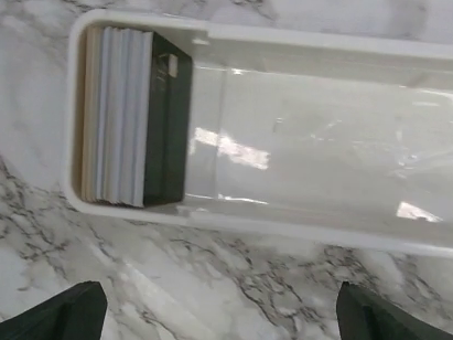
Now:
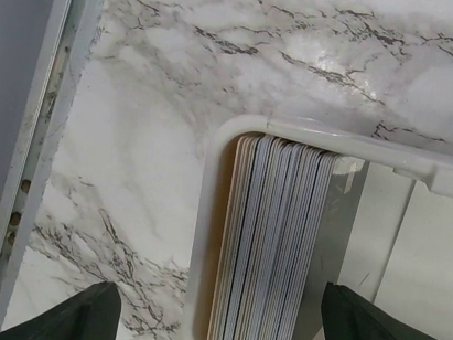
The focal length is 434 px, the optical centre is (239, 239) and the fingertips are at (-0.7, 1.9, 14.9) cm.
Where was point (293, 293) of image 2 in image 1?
[141, 141]
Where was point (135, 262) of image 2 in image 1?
[25, 192]
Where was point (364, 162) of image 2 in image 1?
[183, 52]
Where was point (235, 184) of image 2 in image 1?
[89, 68]
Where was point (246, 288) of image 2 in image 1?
[106, 141]
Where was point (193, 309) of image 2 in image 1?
[69, 164]
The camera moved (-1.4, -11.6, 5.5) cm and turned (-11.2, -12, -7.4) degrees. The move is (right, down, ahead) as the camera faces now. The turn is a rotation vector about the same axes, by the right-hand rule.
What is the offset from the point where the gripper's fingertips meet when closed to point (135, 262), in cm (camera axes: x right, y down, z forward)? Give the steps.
In image 1: (25, 192)
Lens distortion: small
Corrected for the turn = (25, 192) rotated by (11.2, 12, 7.4) degrees = (135, 89)
Shift in y = 89 - 262 = -173 px
Pixels from centre = 89 - 239 = -150 px
Depth = (focal length * move down - pixels from centre * move ahead) / shift = (434 * (-11.6) - (-150) * 5.5) / (-173) = (-5034.4 - (-825)) / (-173) = -4209.4 / (-173) = 24.3 cm
Right of the camera = (x - centre x) * depth / focal length = (135 - 239) * 24.3 / 434 = -5.8 cm
Down from the camera = (y - centre y) * depth / focal length = (262 - 239) * 24.3 / 434 = 1.3 cm
Offset = (right, down, depth) - fingertips = (-5.8, 1.3, 24.3) - (-0.7, 1.9, 14.9) = (-5.1, -0.6, 9.4) cm
Is that point where the fingertips would close? no
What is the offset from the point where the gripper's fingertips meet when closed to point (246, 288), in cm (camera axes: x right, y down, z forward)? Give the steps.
In image 1: (106, 141)
Lens distortion: small
Corrected for the turn = (106, 141) rotated by (11.2, 12, 7.4) degrees = (215, 41)
Shift in y = 41 - 288 = -247 px
Pixels from centre = 41 - 239 = -198 px
Depth = (focal length * move down - pixels from centre * move ahead) / shift = (434 * (-11.6) - (-198) * 5.5) / (-247) = (-5034.4 - (-1089)) / (-247) = -3945.4 / (-247) = 16.0 cm
Right of the camera = (x - centre x) * depth / focal length = (246 - 239) * 16.0 / 434 = 0.3 cm
Down from the camera = (y - centre y) * depth / focal length = (288 - 239) * 16.0 / 434 = 1.8 cm
Offset = (right, down, depth) - fingertips = (0.3, 1.8, 16.0) - (-0.7, 1.9, 14.9) = (1.0, -0.1, 1.1) cm
Is that point where the fingertips would close? maybe
